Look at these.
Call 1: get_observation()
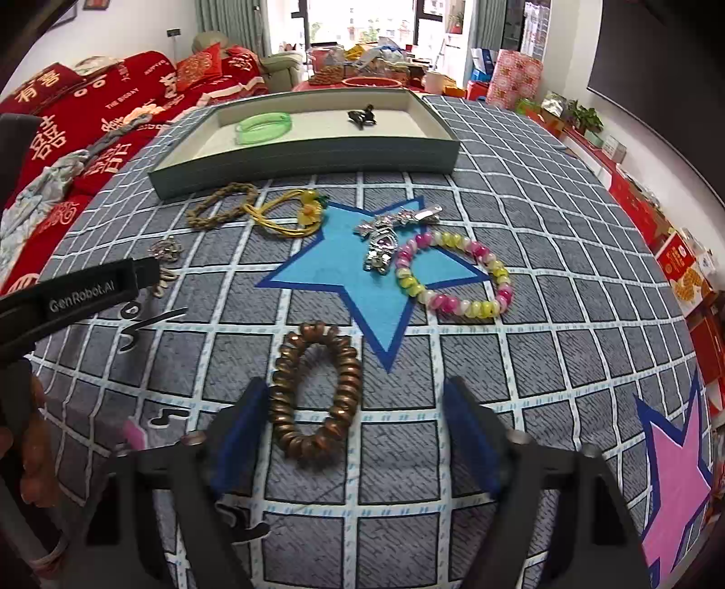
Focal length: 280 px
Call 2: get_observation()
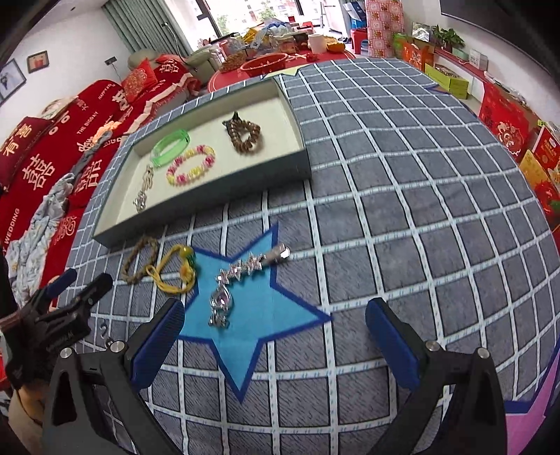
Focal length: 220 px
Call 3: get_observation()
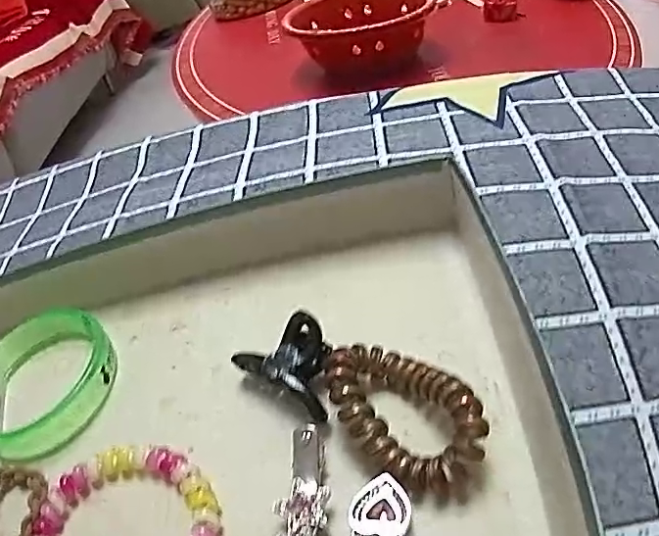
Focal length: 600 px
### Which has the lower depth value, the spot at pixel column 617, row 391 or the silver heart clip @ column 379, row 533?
The silver heart clip @ column 379, row 533 is nearer the lens.

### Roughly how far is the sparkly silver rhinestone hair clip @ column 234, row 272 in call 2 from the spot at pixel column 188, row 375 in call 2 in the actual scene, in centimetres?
I get 9.5 centimetres.

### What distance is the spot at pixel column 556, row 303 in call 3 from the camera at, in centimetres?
It's about 22.1 centimetres away.

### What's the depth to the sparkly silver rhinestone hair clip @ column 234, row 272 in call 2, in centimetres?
16.1 centimetres or so.

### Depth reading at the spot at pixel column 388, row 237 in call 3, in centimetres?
I'd estimate 26.2 centimetres.

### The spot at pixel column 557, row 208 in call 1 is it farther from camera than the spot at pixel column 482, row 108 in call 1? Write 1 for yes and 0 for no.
0

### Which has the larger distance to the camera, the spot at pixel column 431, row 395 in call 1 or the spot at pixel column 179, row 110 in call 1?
The spot at pixel column 179, row 110 in call 1.

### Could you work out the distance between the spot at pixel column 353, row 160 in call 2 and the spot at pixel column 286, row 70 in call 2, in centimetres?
Straight line: 33.8 centimetres.

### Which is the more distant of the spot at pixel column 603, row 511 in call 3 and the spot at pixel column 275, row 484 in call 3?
Looks like the spot at pixel column 275, row 484 in call 3.

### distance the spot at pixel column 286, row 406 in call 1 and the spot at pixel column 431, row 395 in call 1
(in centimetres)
roughly 6.5 centimetres

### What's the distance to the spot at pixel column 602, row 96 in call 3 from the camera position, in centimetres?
Somewhere near 33.3 centimetres.

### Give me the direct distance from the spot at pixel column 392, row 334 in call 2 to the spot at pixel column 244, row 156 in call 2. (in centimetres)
About 22.2 centimetres, straight-line.

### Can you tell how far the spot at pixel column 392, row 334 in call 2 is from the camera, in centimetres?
It's roughly 7.7 centimetres from the lens.

